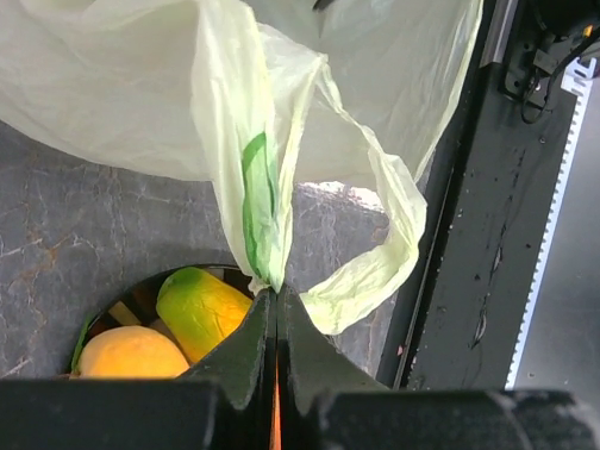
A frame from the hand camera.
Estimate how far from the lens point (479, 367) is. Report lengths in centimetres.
Roughly 47.2 cm
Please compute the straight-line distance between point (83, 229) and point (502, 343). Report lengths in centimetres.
Roughly 41.4 cm
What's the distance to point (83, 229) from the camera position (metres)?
Roughly 0.347 m
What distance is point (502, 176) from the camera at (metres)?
Roughly 0.477 m
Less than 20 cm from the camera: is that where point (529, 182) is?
No
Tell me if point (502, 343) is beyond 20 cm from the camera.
Yes
